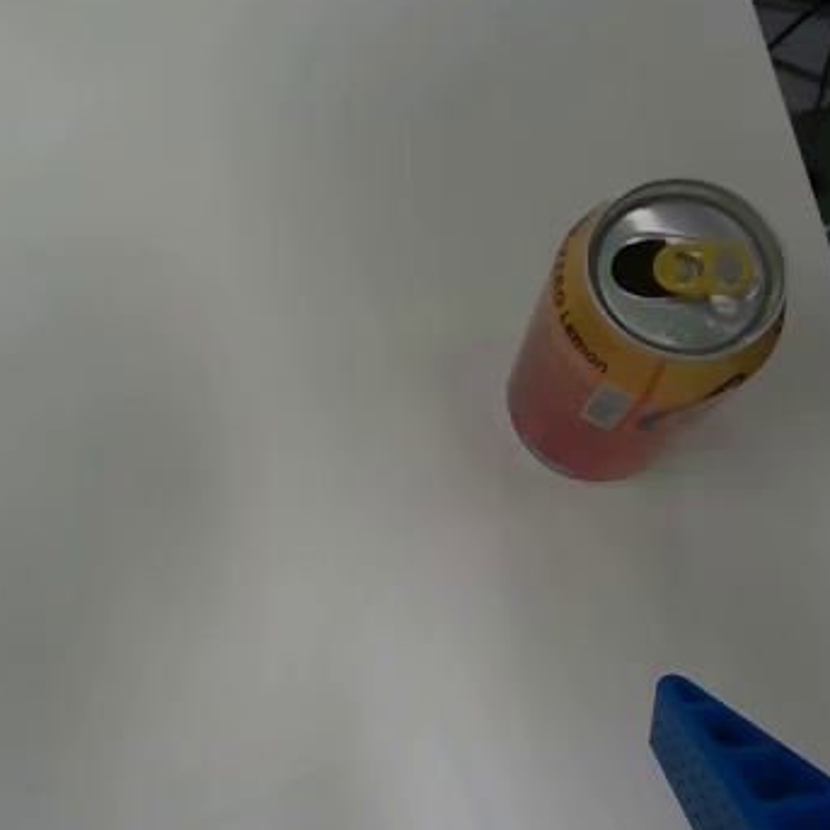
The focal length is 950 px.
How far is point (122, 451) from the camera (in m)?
0.385
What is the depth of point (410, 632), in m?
0.357
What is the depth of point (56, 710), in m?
0.358
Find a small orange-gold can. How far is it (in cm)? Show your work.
Location: (647, 335)
Endpoints: (566, 237), (704, 405)
Apparent size = sqrt((704 - 566)^2 + (405 - 237)^2) = 217 px
Real size: about 6.2 cm
Distance from the camera = focal length * real size / apparent size = 950 * 6.2 / 217 = 27.1 cm
